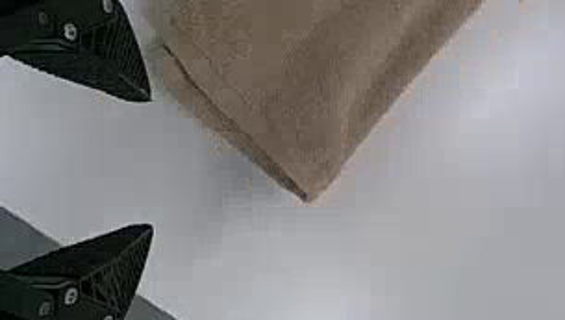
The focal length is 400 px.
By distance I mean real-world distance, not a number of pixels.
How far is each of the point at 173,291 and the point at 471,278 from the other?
272 mm

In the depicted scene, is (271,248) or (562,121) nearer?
(271,248)

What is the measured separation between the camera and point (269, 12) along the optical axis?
0.271 m

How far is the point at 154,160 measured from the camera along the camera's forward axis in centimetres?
26.7

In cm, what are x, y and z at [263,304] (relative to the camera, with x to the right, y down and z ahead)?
(-1.4, 11.1, 30.8)

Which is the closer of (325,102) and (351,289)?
(325,102)

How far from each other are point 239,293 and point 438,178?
0.191m

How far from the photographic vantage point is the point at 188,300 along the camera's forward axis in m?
0.289

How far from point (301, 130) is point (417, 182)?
12.7cm

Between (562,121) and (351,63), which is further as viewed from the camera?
(562,121)

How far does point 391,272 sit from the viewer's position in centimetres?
34.3

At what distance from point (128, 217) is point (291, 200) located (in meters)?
0.114

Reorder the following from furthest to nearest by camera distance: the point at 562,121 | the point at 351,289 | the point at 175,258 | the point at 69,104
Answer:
the point at 562,121
the point at 351,289
the point at 175,258
the point at 69,104

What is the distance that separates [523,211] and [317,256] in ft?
0.718

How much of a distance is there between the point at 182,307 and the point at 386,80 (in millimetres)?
224

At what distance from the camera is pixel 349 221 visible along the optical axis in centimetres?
32.1

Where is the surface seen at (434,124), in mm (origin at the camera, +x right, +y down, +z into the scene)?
(128, -30, 334)

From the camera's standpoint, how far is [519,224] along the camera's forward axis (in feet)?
1.260

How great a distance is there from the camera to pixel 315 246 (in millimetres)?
315

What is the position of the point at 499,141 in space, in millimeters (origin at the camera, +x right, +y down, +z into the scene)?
(198, -17, 359)

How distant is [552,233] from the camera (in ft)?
1.317

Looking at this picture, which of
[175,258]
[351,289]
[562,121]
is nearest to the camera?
[175,258]

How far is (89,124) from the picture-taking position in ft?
0.825
